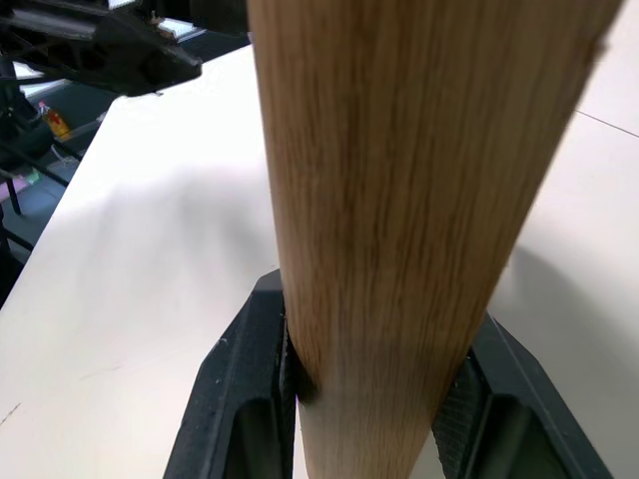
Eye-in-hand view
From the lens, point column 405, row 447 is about 79 millimeters away.
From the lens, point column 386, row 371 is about 62 millimeters away.
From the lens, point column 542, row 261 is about 179 millimeters away.
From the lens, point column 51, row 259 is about 302 millimeters away.
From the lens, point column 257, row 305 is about 71 millimeters away.
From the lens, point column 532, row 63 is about 39 millimeters away.
